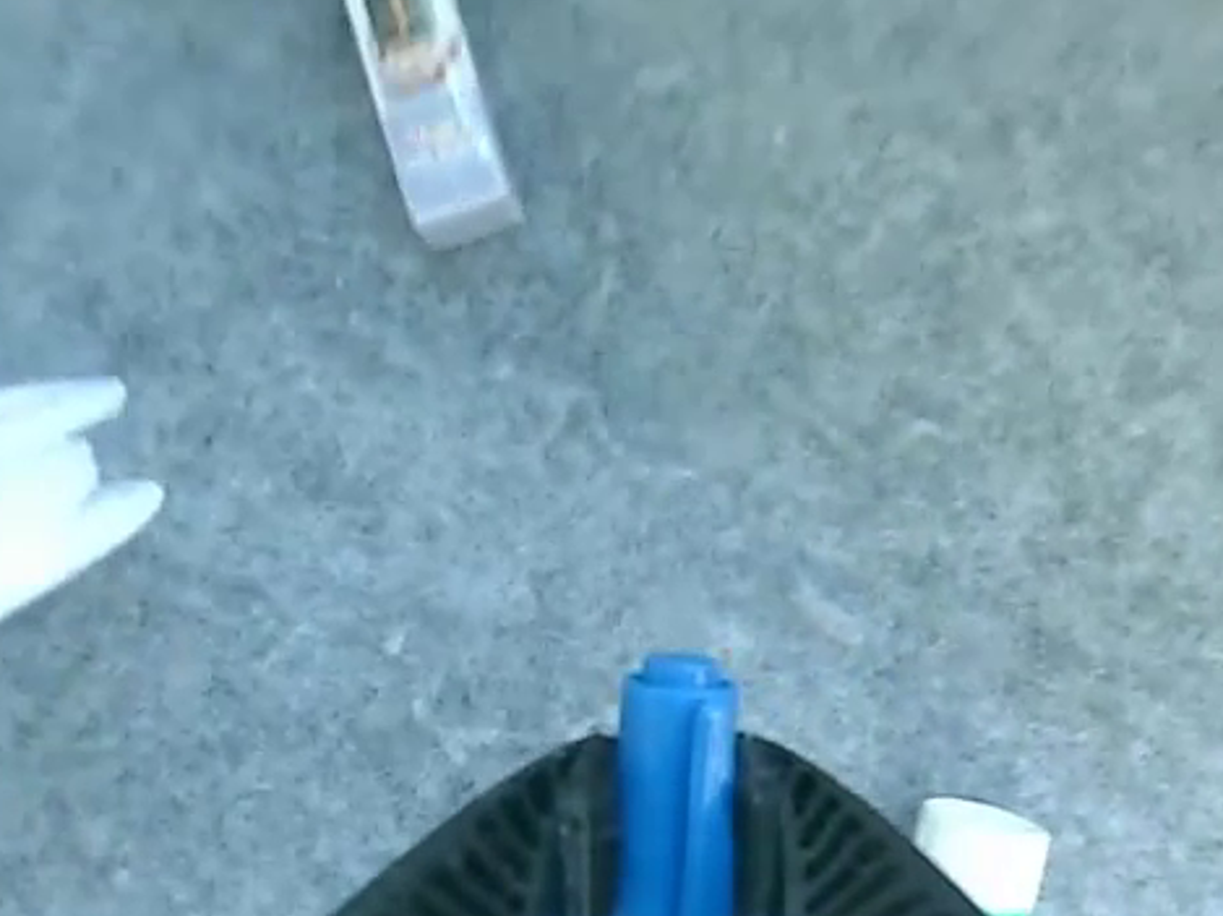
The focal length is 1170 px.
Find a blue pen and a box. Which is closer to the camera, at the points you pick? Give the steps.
Blue pen: at (674, 883), depth ≈ 12.2 cm
Box: at (418, 82), depth ≈ 18.1 cm
Comparison: 12.2 < 18.1
Closer: blue pen
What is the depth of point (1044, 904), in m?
0.19
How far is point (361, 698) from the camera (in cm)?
19.3
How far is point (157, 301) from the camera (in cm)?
19.5
